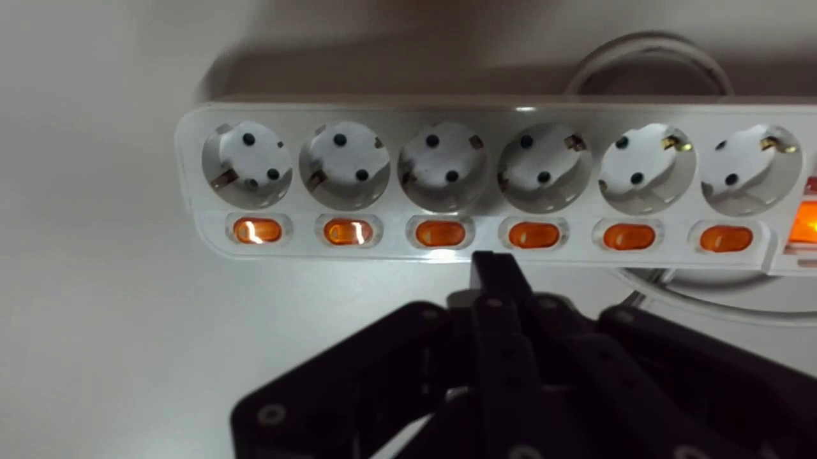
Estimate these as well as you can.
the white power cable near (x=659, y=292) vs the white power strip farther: The white power cable
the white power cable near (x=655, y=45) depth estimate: 8.4 inches
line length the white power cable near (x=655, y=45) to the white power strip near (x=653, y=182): 2.5 inches
